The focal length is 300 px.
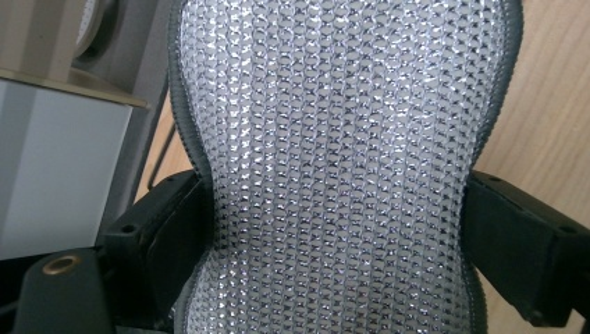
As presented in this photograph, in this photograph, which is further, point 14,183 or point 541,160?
point 14,183

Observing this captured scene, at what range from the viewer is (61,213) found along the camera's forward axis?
114.5 centimetres

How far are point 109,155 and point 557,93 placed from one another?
1.409 meters

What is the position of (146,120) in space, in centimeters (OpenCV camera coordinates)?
(-67.1, -21.2, 136.0)

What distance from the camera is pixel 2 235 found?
1.016 meters

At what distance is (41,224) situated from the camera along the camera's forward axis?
1096 mm

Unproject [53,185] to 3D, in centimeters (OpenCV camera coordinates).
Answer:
(-88.7, 6.8, 109.9)

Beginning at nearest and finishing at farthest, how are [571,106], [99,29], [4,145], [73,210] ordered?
[571,106] < [4,145] < [73,210] < [99,29]

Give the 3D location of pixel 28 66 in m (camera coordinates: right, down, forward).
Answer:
(-0.878, -0.333, 0.988)

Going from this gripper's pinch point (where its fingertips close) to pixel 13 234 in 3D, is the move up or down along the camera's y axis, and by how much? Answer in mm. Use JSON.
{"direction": "down", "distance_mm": 225}

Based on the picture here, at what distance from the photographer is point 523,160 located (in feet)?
0.727

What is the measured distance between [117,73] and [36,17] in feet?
1.646

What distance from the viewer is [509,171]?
0.225 m

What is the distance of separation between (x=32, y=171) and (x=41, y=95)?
26.5cm

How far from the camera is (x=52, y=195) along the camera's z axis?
1.104 meters

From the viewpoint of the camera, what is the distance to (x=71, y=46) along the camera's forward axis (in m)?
1.074

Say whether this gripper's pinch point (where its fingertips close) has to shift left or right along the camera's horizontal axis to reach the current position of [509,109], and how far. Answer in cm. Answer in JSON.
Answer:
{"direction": "right", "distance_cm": 15.3}

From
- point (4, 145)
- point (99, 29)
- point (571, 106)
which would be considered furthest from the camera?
point (99, 29)

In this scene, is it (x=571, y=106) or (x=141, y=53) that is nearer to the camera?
(x=571, y=106)

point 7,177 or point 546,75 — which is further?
point 7,177

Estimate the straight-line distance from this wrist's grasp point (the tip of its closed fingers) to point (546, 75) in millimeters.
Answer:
212

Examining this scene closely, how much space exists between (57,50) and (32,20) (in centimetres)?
10.3

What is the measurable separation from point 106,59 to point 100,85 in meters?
0.268

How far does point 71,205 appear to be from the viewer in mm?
1167

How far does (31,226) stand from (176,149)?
105.9 centimetres

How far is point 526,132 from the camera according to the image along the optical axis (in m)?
0.221

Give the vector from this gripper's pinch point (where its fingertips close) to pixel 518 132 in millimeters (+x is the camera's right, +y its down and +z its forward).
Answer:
(157, -33, 110)
